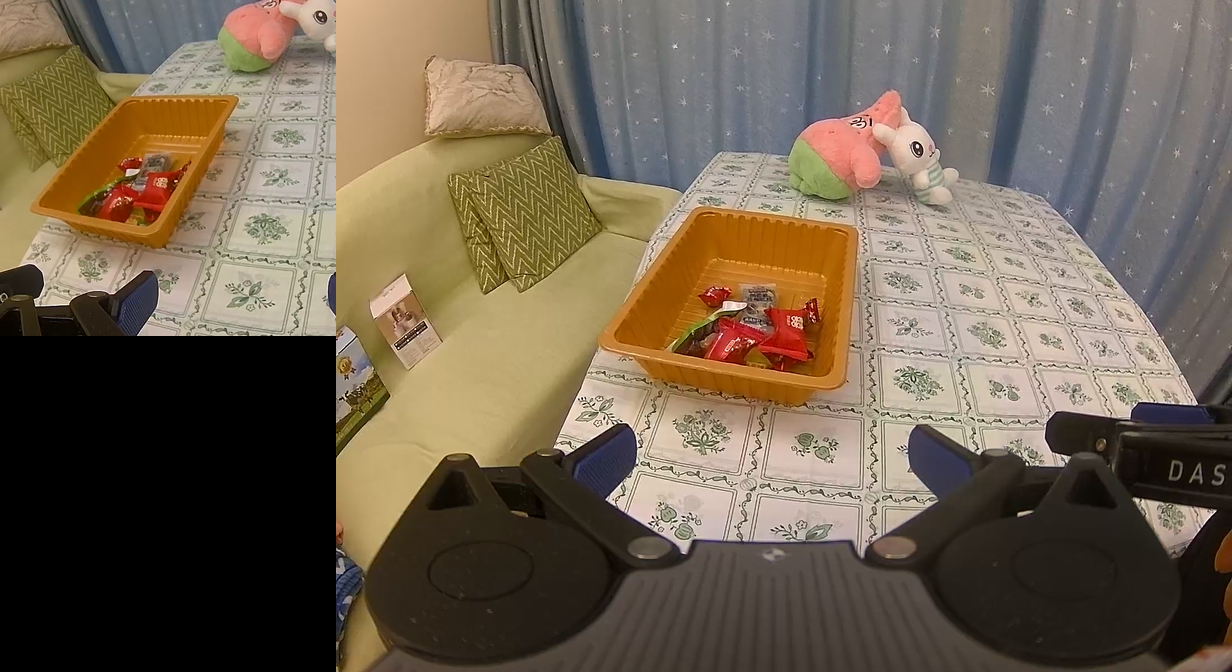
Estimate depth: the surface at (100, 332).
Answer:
The estimated depth of the surface at (100, 332) from the camera is 74mm.
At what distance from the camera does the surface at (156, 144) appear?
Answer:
The estimated depth of the surface at (156, 144) from the camera is 590mm.
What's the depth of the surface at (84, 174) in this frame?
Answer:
From the lens, the surface at (84, 174) is about 523mm away.
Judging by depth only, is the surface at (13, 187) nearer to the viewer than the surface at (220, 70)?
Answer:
no
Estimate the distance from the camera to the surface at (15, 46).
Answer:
The camera sees the surface at (15, 46) at a depth of 1301mm.
